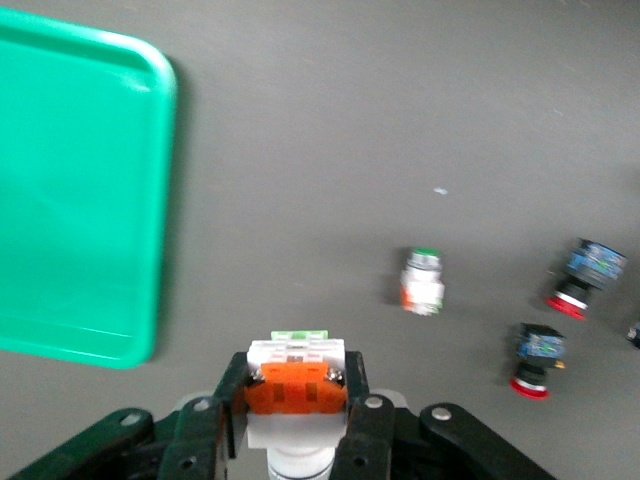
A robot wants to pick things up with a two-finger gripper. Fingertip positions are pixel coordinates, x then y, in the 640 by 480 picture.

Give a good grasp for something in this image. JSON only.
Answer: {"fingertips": [[394, 274], [444, 277]]}

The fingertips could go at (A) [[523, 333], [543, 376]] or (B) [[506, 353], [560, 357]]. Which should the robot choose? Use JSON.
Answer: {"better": "B", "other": "finger_hits_object"}

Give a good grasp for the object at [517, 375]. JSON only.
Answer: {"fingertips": [[499, 362], [567, 359]]}

